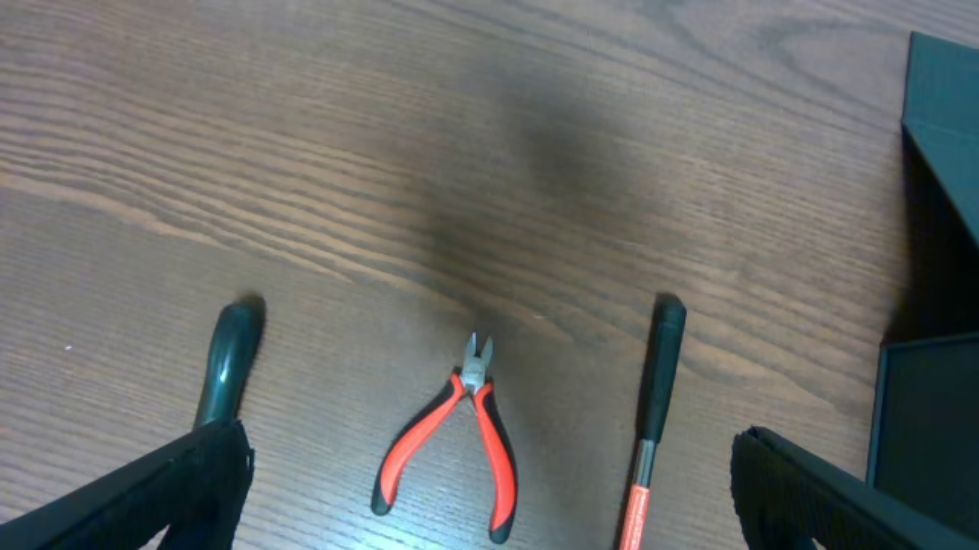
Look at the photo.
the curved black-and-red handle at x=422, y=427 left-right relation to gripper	Left.
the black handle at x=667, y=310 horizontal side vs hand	Right.
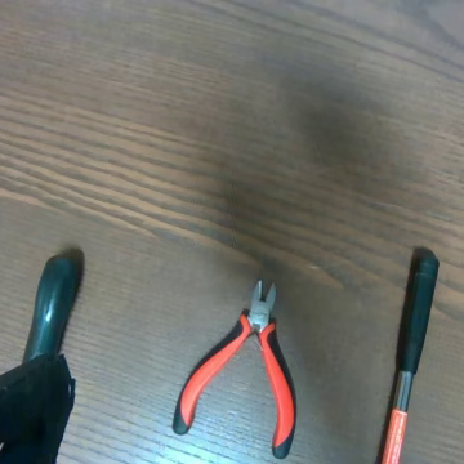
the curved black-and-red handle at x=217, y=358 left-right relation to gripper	Left.
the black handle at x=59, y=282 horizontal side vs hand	Left.
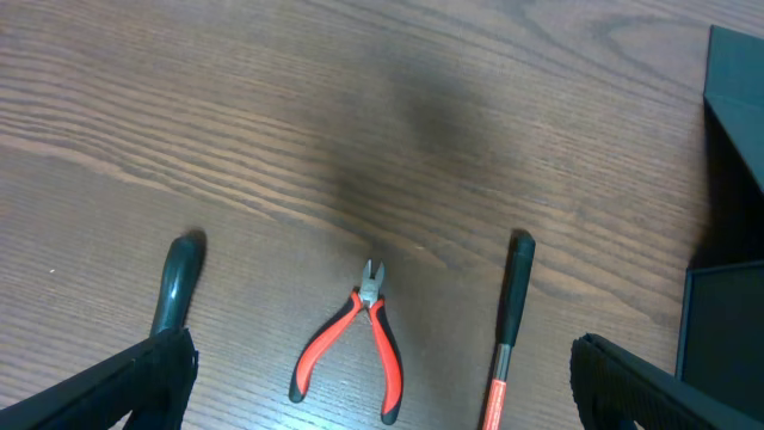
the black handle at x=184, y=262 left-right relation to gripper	Left.
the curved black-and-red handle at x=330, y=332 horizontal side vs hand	Left.
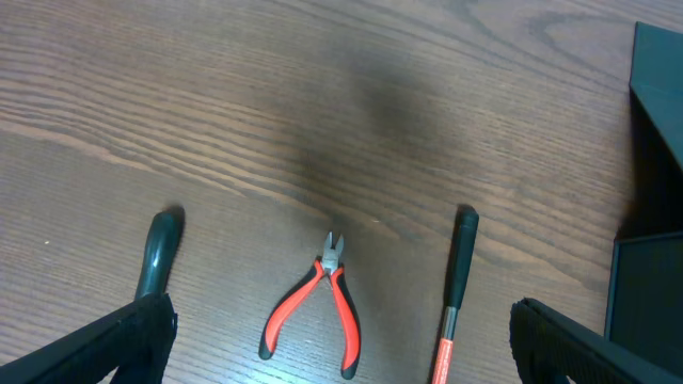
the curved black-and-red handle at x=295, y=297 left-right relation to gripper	Left.
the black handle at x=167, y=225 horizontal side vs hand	Left.
